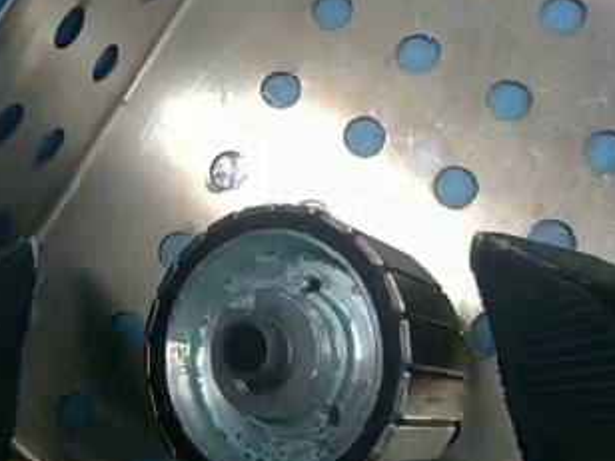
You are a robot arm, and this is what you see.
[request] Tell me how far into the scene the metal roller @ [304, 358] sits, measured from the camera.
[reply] Roughly 100 millimetres
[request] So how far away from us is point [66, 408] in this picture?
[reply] Roughly 129 millimetres
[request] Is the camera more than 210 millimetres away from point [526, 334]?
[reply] No
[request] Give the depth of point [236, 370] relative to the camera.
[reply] Roughly 101 millimetres
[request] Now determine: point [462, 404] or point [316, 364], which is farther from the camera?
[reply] Point [462, 404]
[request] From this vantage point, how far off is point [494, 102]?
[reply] Roughly 132 millimetres
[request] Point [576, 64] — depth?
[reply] Roughly 132 millimetres
